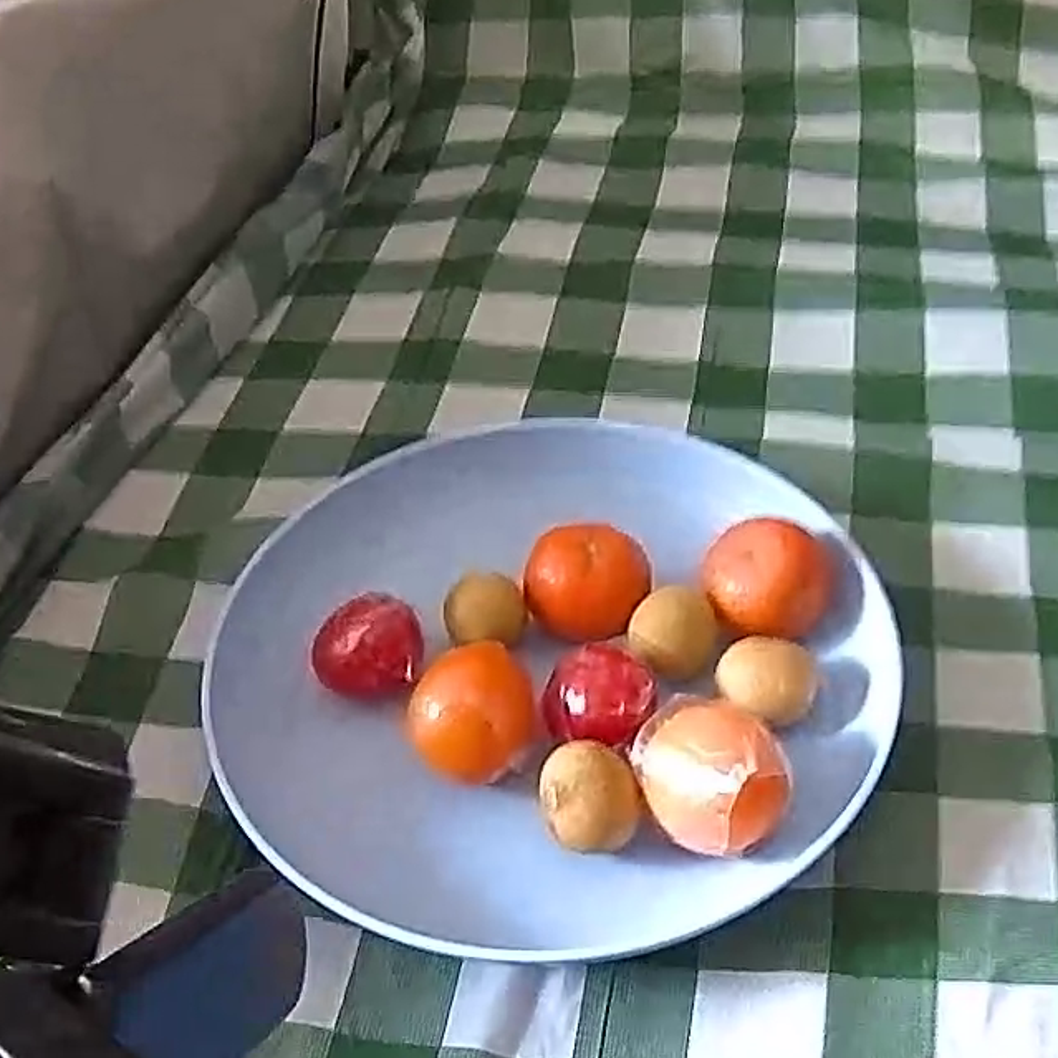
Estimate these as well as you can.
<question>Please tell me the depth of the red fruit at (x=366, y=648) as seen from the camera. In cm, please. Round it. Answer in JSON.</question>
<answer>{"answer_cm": 34}</answer>
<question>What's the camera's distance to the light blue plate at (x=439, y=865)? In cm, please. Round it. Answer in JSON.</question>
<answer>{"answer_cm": 31}</answer>
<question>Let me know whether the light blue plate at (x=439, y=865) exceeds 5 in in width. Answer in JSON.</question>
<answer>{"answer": true}</answer>
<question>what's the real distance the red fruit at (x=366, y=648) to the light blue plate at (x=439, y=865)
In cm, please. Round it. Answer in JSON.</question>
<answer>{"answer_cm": 7}</answer>
